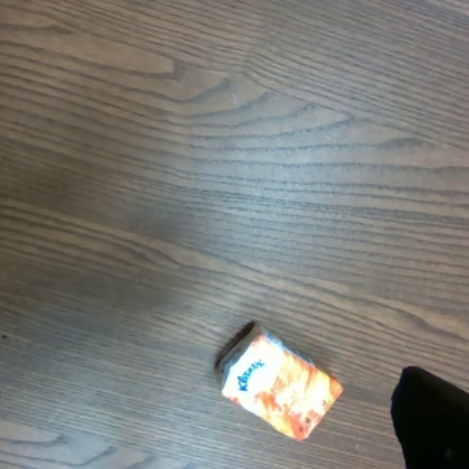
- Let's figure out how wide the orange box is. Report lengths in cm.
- 5.2cm
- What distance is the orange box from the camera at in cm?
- 29.4cm
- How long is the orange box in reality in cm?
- 8.1cm
